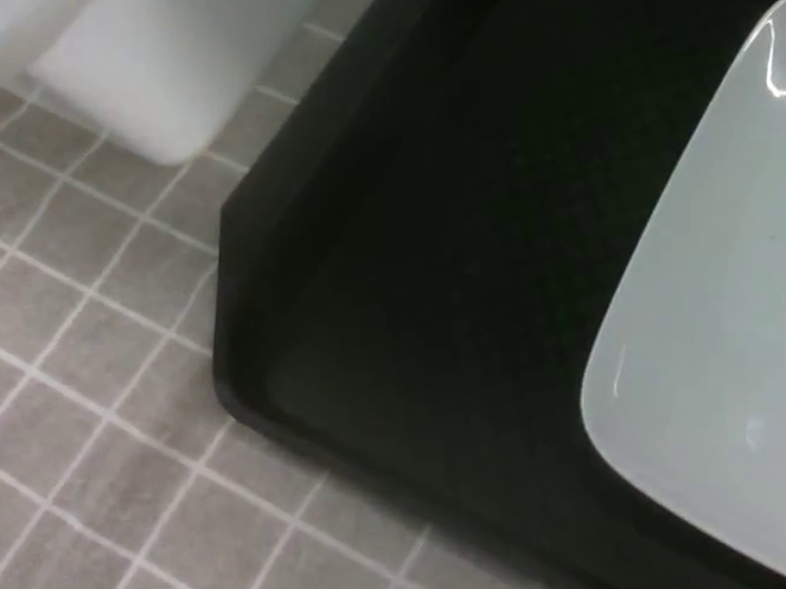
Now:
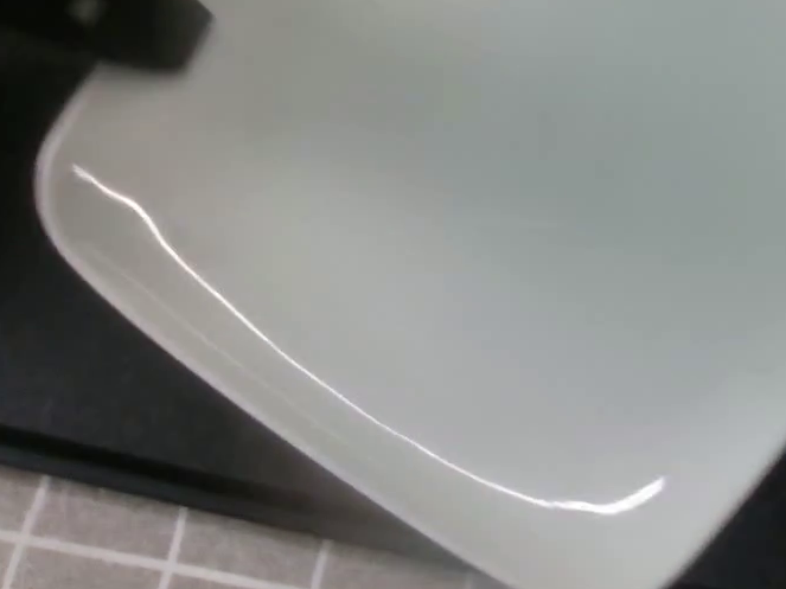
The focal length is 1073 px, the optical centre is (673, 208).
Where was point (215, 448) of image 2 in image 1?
[572, 545]
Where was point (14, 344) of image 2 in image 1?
[434, 407]
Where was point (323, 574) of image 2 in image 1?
out of view
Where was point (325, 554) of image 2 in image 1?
out of view
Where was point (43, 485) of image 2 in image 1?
[427, 535]
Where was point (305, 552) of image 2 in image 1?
out of view
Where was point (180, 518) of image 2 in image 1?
out of view
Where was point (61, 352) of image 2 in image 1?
[468, 424]
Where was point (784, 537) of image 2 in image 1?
out of view
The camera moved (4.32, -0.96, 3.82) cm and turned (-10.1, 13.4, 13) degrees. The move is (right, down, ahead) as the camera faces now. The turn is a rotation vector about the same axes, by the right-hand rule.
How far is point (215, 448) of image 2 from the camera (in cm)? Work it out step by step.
Same point in image 1: (572, 545)
Lens distortion: small
Without the rotation = (572, 545) rotated by (10.1, -13.4, -13) degrees = (379, 399)
Shift in x = 379 - 215 = 164 px
Pixels from centre = 379 - 673 = -294 px
Depth = (focal length · move right - pixels from centre · move ahead) / shift = (1073 · 4.32 - (-294) · 3.82) / 164 = (4635.36 - (-1123.08)) / 164 = 5758.44 / 164 = 35.1 cm
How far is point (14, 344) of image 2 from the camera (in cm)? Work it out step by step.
Same point in image 1: (434, 407)
Lens distortion: small
Without the rotation = (434, 407) rotated by (10.1, -13.4, -13) degrees = (195, 305)
Shift in x = 195 - 14 = 181 px
Pixels from centre = 195 - 673 = -478 px
Depth = (focal length · move right - pixels from centre · move ahead) / shift = (1073 · 4.32 - (-478) · 3.82) / 181 = (4635.36 - (-1825.96)) / 181 = 6461.32 / 181 = 35.7 cm
